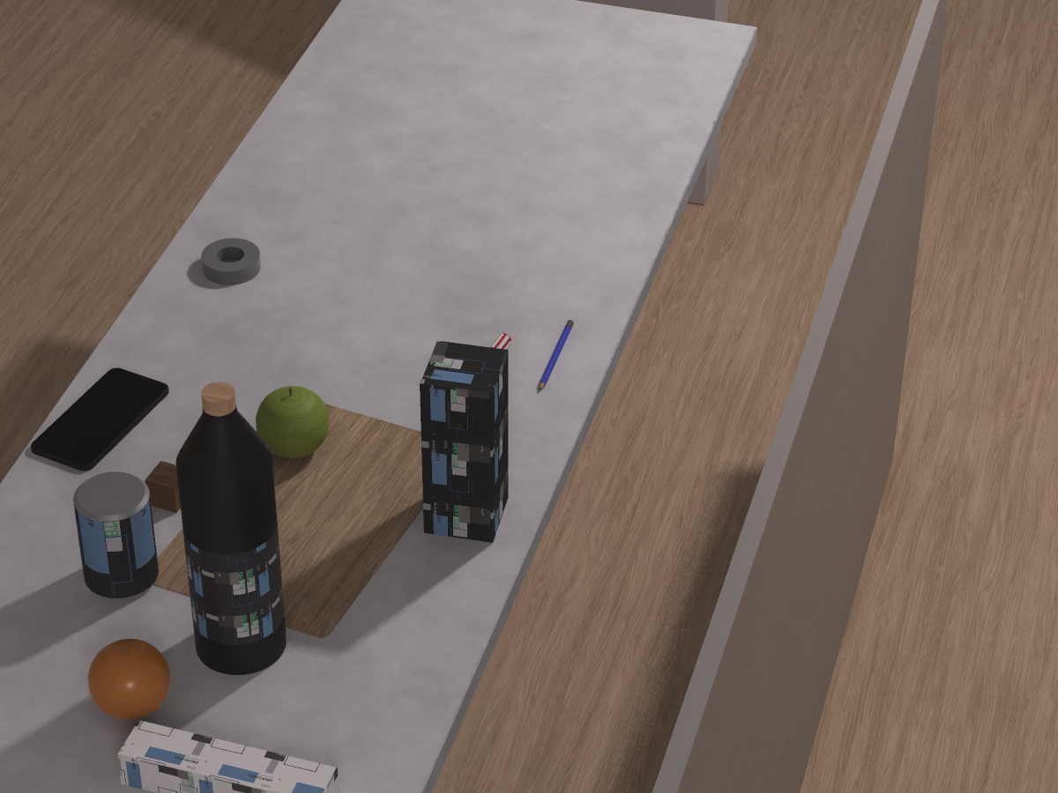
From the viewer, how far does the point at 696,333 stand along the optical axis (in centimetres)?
404.0

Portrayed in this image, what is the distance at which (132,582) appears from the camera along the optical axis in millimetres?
2497

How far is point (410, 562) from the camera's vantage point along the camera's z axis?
2.557 m

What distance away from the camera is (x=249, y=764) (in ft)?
7.488

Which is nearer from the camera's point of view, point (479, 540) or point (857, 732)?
point (479, 540)

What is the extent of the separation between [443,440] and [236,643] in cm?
29.1

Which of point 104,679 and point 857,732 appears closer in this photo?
point 104,679

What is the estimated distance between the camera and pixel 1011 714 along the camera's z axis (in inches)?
132.94

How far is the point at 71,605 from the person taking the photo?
8.217ft

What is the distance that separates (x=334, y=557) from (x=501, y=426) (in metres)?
0.217

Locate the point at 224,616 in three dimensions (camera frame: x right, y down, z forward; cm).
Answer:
(-28.6, 20.7, 238.0)

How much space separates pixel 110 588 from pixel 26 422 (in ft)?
4.633

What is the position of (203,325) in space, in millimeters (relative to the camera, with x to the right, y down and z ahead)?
(-369, -80, 2870)

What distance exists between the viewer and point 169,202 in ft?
14.201

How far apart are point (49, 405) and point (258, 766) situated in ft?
5.614

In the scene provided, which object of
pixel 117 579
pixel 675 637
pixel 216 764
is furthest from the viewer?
pixel 675 637

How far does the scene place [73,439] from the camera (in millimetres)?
2696
